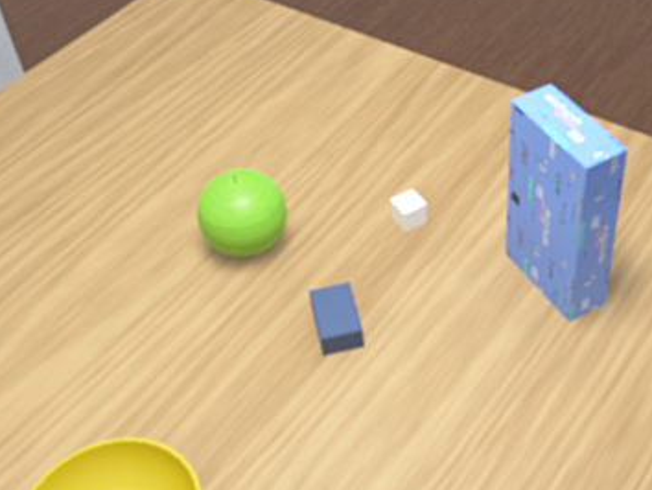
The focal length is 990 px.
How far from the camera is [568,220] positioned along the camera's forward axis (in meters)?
0.757

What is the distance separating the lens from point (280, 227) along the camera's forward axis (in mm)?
894

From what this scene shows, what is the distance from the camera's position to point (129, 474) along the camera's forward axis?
2.487ft

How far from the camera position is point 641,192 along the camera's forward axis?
3.038 ft

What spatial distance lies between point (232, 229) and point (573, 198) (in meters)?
0.300

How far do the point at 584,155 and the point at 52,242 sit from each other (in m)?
0.513

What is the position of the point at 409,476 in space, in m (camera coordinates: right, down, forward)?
(0.063, 0.173, 0.745)

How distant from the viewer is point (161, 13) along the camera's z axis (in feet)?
4.001

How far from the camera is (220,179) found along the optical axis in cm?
88.9

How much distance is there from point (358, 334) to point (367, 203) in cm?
17.6

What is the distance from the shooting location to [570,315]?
82.0cm

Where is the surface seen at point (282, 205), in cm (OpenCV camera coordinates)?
(-3.8, -3.6, 89.4)

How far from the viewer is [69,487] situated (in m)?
0.749
